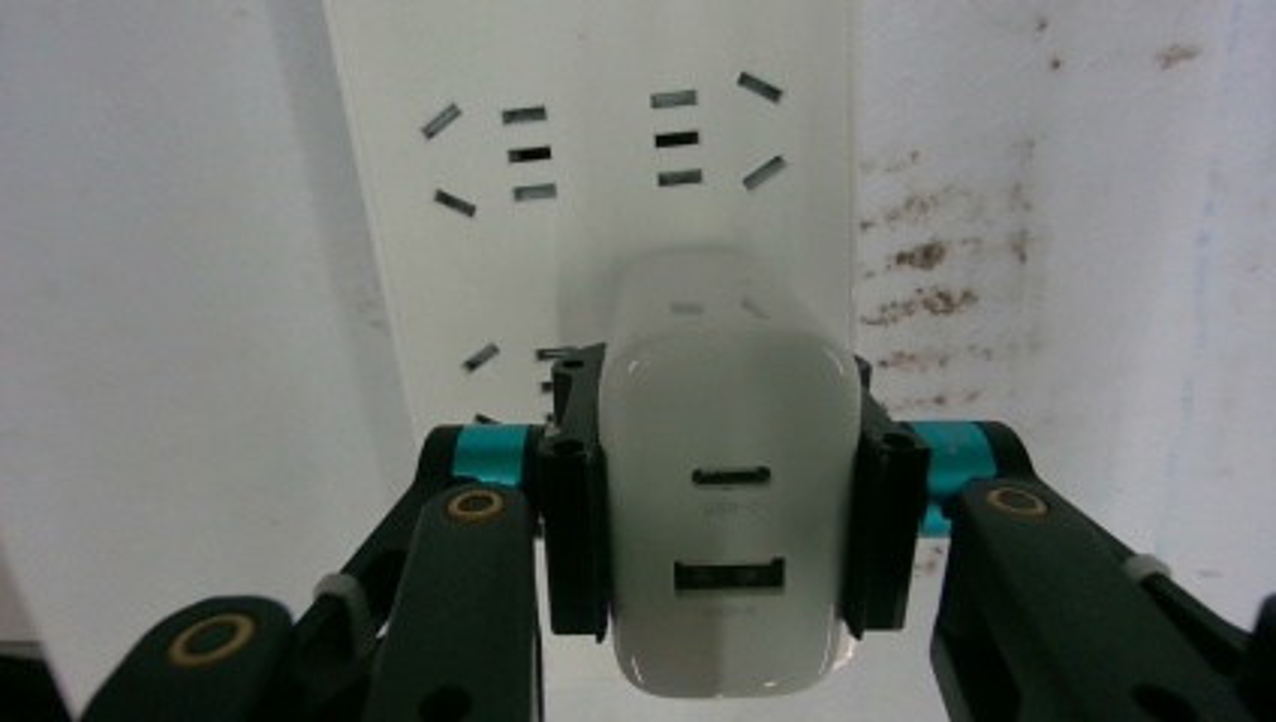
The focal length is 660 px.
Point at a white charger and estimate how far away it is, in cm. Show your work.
Position in the image: (729, 392)
Endpoints: (609, 473), (850, 473)
Size in the image = 850 - 609 = 241 px
True size ≈ 3.0 cm
Depth = focal length · true size / size in the image = 660 · 3.0 / 241 = 8.2 cm
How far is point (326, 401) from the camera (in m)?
0.157
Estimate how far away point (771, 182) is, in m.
0.112
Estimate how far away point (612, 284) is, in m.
0.118
